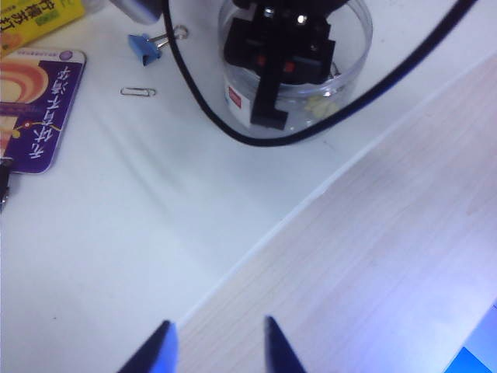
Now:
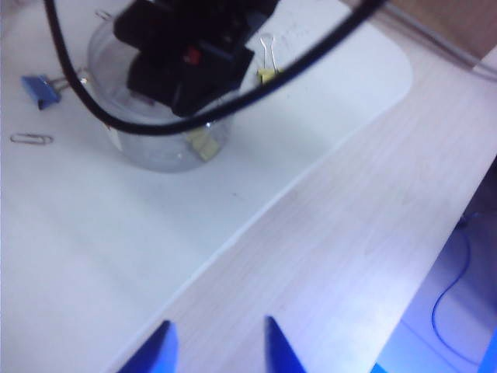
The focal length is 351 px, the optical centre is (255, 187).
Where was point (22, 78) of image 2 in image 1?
[129, 36]
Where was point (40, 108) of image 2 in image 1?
[145, 64]
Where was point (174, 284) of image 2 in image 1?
[268, 226]
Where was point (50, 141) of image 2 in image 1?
[154, 93]
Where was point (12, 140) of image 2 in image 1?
[121, 93]
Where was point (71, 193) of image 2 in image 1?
[173, 140]
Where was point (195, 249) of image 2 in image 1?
[287, 195]
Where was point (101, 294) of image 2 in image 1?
[202, 230]
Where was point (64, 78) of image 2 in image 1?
[163, 36]
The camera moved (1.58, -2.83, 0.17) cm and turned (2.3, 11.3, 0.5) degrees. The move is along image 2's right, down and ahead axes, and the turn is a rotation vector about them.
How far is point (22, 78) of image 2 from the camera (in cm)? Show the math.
In image 1: (129, 36)
Lens distortion: small
With the camera's turn undone = (129, 36) rotated by (-2.3, -11.3, -0.5) degrees = (45, 40)
Shift in y = 40 − 78 = -38 px
Pixels from centre = 40 − 187 = -147 px
Depth = (focal length × move down − pixels from centre × move ahead) / shift = (351 × (-2.83) − (-147) × 0.17) / (-38) = (-993.33 − (-24.99)) / (-38) = -968.34 / (-38) = 25.5 cm
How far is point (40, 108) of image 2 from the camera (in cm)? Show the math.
In image 1: (145, 64)
Lens distortion: small
With the camera's turn undone = (145, 64) rotated by (-2.3, -11.3, -0.5) degrees = (64, 71)
Shift in y = 71 − 108 = -37 px
Pixels from centre = 71 − 187 = -116 px
Depth = (focal length × move down − pixels from centre × move ahead) / shift = (351 × (-2.83) − (-116) × 0.17) / (-37) = (-993.33 − (-19.72)) / (-37) = -973.61 / (-37) = 26.3 cm
